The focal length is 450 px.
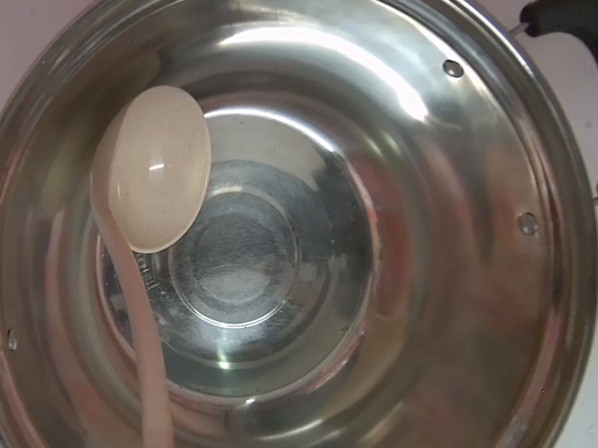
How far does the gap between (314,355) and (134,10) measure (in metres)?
0.232

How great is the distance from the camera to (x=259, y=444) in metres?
0.277

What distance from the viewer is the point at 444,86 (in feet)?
0.768

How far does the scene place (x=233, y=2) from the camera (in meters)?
0.195

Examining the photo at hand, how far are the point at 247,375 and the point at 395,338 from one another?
3.76 inches

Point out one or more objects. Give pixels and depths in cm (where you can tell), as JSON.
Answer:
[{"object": "spoon", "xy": [159, 178]}, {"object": "pot", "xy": [497, 295], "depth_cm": 25.8}]

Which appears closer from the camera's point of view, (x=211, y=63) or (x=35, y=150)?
(x=35, y=150)

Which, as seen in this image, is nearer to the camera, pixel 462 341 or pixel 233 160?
pixel 462 341

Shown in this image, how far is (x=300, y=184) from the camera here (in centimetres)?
30.9

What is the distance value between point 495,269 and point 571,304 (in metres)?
0.034

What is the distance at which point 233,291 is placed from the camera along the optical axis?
29.9 cm

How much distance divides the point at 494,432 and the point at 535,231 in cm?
8.9

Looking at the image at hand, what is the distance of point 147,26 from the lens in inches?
7.23

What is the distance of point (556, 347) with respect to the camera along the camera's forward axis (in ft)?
0.768

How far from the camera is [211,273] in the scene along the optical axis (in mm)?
294

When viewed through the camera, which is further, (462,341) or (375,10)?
(462,341)

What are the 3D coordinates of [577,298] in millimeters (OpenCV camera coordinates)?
(112, 31, 232)

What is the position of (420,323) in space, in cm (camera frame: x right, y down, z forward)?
(6.6, 5.6, 29.6)
